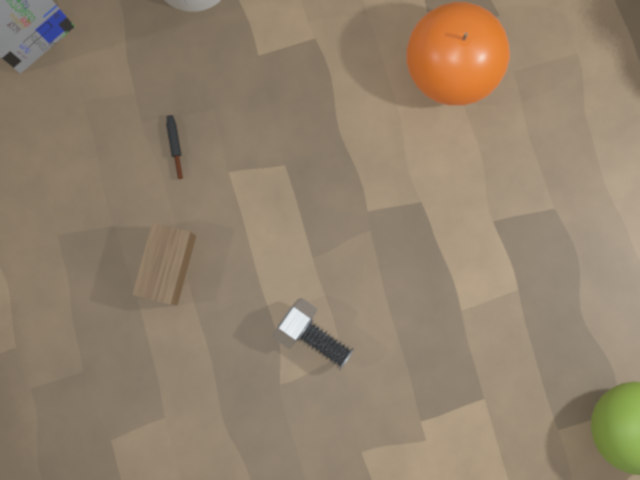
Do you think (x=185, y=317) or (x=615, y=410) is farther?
(x=185, y=317)

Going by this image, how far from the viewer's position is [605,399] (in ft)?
1.980

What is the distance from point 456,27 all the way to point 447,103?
56mm

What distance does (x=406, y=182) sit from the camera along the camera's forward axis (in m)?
0.658

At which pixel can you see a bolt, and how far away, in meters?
(310, 333), 0.625 meters

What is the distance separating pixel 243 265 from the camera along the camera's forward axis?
2.148 ft

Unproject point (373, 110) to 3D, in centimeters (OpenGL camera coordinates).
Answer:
(4.1, 9.8, -66.5)

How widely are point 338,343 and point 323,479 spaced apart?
0.101 metres

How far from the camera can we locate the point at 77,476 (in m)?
0.641

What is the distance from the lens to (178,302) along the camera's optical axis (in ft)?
2.142

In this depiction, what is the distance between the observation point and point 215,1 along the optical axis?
671 millimetres

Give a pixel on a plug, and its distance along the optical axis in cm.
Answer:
(174, 143), 65.8 cm

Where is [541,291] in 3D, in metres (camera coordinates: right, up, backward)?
(0.164, -0.038, -0.647)

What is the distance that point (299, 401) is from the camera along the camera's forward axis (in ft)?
2.110

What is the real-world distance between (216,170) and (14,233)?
0.160 metres

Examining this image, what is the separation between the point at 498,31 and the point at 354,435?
1.005ft

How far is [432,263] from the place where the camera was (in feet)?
2.138

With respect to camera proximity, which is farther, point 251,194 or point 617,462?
point 251,194

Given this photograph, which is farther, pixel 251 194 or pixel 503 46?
pixel 251 194
